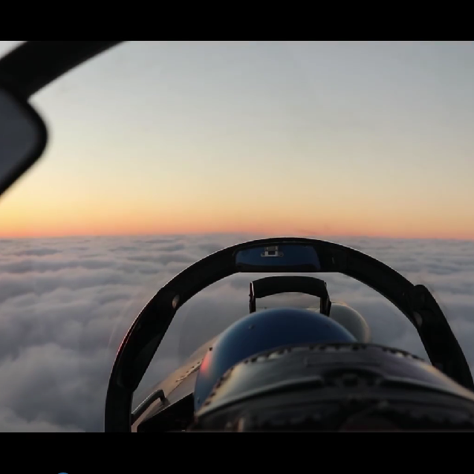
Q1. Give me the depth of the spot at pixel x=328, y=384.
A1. 25 inches

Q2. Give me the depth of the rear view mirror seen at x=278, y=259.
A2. 47 inches

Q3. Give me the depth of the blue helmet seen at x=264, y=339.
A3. 36 inches

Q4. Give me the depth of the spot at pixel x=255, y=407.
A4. 25 inches

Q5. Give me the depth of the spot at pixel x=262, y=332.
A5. 36 inches

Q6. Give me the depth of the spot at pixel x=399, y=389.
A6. 25 inches

